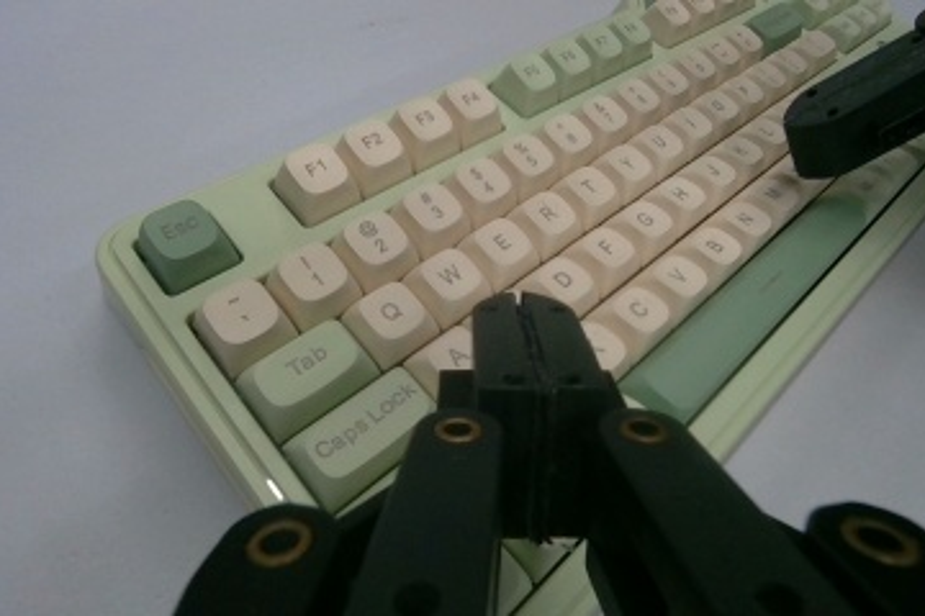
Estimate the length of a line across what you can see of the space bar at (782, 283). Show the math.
True span ~ 1.7 cm
Endpoints: (755, 256), (797, 298)
Apparent span = sqrt((797 - 755)**2 + (298 - 256)**2) = 59 px
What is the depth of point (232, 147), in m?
0.205
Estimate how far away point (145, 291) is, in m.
0.132
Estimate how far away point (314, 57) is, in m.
0.243
